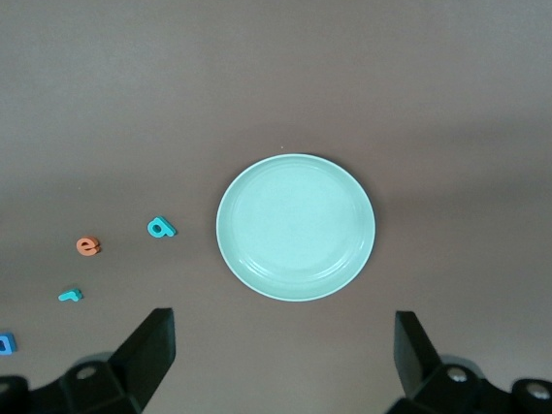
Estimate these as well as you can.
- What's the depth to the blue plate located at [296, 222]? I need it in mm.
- 490 millimetres.
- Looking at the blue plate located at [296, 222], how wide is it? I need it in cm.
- 19.8 centimetres.
